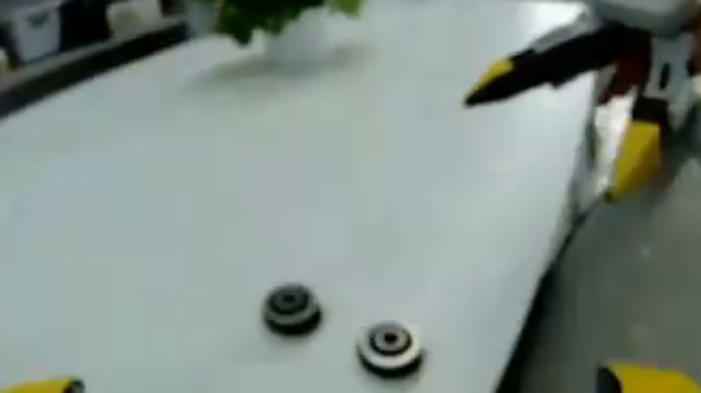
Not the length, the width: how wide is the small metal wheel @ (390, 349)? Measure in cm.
4 cm
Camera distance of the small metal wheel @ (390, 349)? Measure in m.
0.28 m
